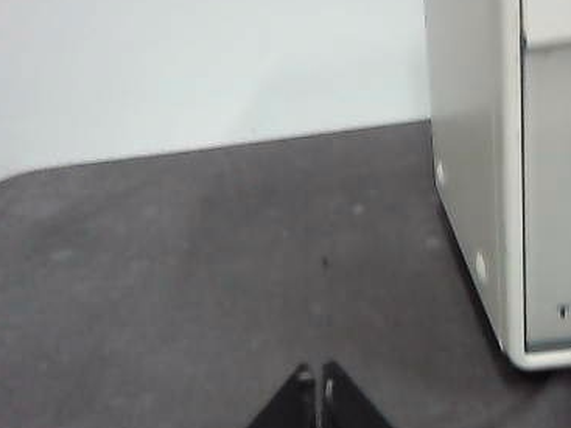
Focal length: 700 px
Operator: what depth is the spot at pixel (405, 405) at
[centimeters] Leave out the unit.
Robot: 34.5
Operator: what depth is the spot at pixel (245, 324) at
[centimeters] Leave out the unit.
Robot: 43.1
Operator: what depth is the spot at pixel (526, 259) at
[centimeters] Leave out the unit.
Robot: 29.4
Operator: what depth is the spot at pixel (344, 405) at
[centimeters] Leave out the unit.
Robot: 10.2
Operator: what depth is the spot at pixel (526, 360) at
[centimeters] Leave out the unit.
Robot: 31.5
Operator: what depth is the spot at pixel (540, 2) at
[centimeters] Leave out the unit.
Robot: 24.4
